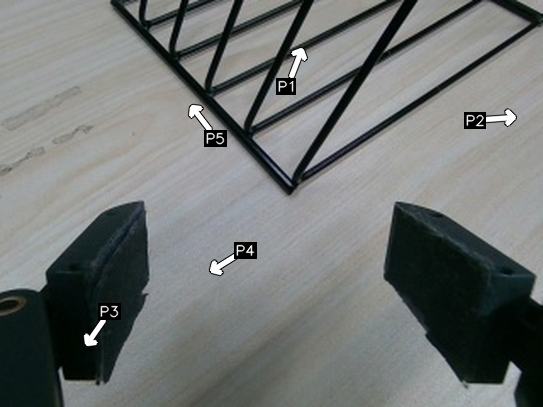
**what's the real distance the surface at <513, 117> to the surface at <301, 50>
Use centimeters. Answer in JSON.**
{"value_cm": 11.1}

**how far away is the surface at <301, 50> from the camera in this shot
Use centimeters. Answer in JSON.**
{"value_cm": 20.3}

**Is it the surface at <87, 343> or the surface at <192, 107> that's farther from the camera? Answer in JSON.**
{"value": "surface at <192, 107>"}

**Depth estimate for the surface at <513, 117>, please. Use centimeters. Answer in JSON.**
{"value_cm": 19.1}

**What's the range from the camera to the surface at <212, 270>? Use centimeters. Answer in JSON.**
{"value_cm": 13.9}

